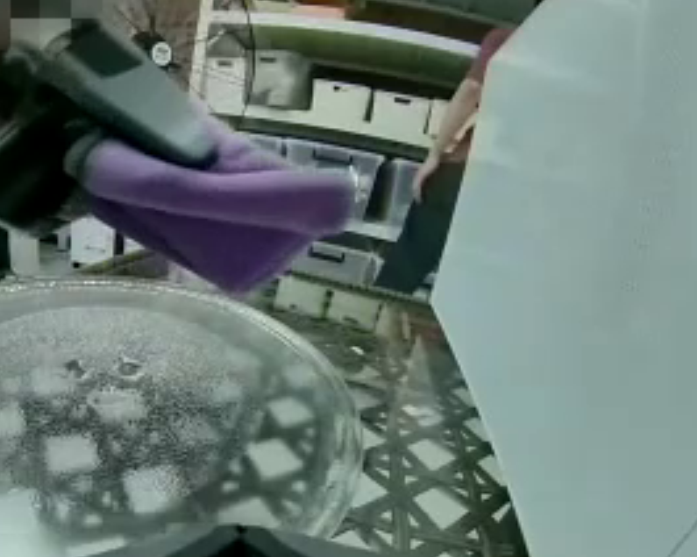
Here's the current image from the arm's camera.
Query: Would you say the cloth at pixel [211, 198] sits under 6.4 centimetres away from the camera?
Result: no
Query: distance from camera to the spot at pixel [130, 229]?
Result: The camera is 17.3 centimetres from the spot at pixel [130, 229].
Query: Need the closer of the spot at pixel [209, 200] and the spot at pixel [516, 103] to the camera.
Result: the spot at pixel [209, 200]
